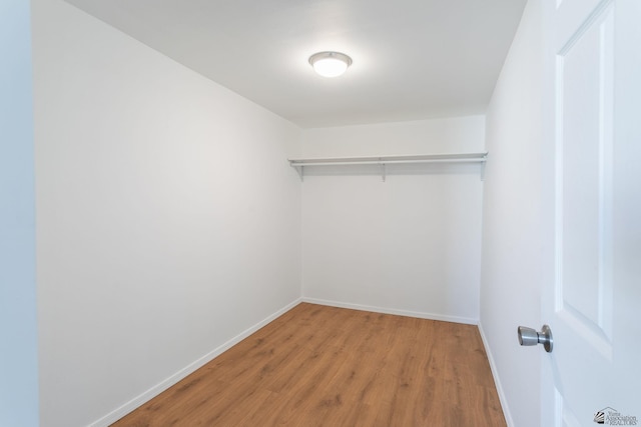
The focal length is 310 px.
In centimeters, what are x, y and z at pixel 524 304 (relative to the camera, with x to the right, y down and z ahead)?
(107, 48, 162)

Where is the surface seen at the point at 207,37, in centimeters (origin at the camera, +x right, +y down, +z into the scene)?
(-73, -115, 201)

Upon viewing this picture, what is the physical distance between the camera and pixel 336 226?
168 inches

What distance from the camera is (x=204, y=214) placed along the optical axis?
2.68 metres

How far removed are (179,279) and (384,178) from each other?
2673 millimetres

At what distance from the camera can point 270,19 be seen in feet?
5.93

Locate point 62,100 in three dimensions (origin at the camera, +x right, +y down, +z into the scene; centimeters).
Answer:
(-139, -61, 166)

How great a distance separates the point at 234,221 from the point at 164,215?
0.82 metres

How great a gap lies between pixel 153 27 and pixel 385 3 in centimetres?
140

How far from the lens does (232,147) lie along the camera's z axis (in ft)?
9.88

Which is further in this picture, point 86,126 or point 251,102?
point 251,102

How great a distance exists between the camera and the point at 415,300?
12.7 ft

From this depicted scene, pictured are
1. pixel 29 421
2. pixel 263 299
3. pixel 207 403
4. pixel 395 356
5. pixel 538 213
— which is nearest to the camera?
pixel 29 421

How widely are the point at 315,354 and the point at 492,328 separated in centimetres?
157

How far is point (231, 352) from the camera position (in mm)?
2891

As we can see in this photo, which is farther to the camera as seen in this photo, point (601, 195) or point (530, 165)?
point (530, 165)

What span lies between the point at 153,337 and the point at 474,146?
147 inches

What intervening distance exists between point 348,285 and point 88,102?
3392 millimetres

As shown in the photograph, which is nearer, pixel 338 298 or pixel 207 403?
pixel 207 403

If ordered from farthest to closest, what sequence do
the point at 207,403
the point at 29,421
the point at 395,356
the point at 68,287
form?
1. the point at 395,356
2. the point at 207,403
3. the point at 68,287
4. the point at 29,421

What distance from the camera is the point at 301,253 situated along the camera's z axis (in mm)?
4434

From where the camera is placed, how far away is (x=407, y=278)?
3.91 m

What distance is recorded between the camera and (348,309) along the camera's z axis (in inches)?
164
